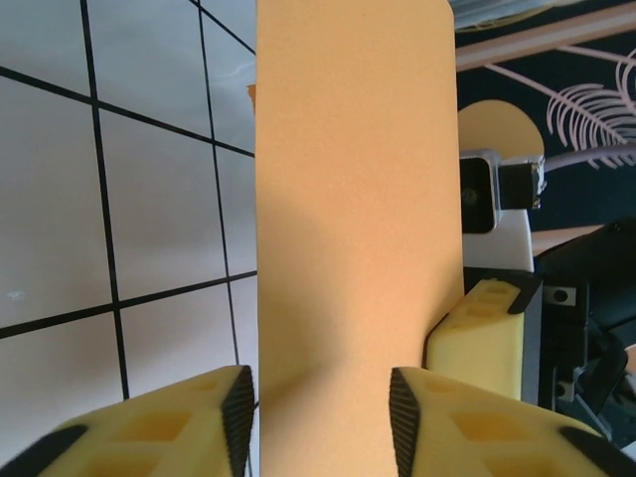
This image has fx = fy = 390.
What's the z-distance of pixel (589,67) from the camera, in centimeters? About 65.7 cm
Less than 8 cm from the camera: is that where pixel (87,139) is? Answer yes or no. No
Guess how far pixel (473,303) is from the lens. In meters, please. About 0.160 m
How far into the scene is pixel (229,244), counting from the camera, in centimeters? About 29.1 cm
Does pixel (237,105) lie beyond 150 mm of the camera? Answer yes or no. Yes
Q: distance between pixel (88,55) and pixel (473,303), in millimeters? About 213 mm
